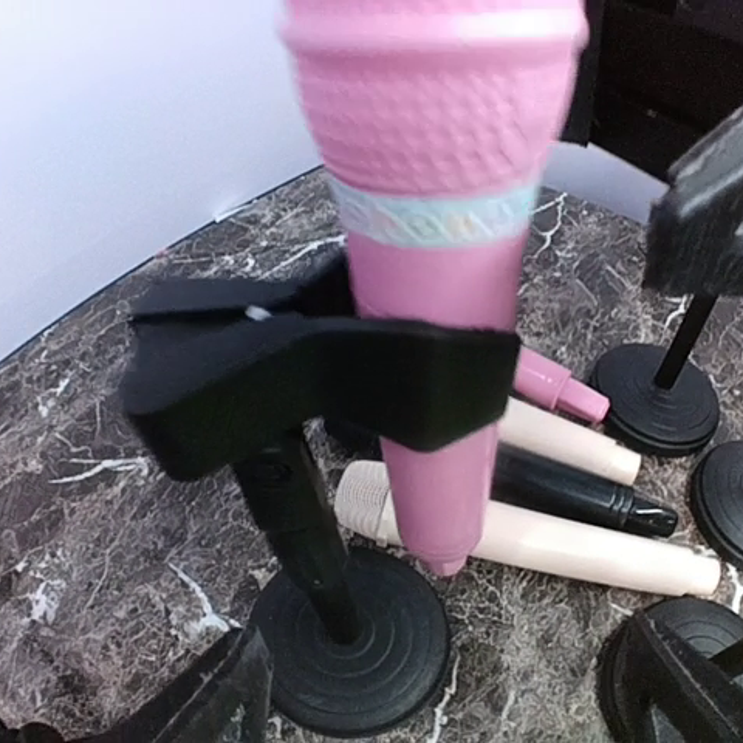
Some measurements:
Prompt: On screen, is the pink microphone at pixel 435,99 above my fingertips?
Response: yes

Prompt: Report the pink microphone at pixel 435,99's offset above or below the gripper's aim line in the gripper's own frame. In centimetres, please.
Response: up: 9.5 centimeters

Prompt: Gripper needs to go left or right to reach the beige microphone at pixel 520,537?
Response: right

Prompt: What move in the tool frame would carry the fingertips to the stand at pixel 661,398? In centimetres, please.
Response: right: 16.9 centimeters, down: 8.5 centimeters, forward: 27.8 centimeters

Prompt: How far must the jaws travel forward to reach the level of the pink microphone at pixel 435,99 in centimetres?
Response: 2.1 centimeters

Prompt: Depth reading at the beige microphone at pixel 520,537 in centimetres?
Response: 28.3 centimeters

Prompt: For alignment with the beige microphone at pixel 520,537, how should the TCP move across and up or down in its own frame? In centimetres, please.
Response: right: 4.4 centimeters, down: 11.1 centimeters

